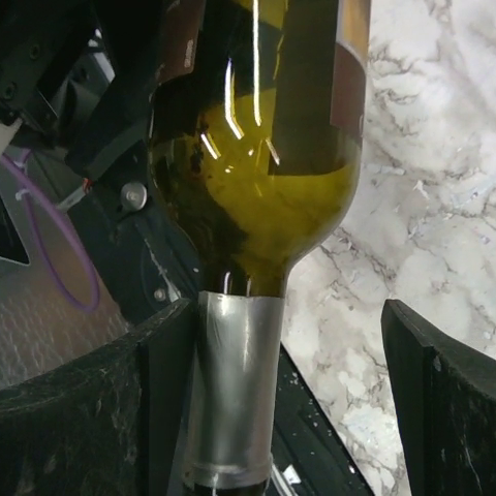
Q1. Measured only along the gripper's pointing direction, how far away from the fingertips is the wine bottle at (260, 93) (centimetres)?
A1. Around 3.4 centimetres

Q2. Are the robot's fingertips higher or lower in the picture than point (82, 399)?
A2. Higher

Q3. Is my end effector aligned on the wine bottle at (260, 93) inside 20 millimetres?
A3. No

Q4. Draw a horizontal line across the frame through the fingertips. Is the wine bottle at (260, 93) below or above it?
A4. Above

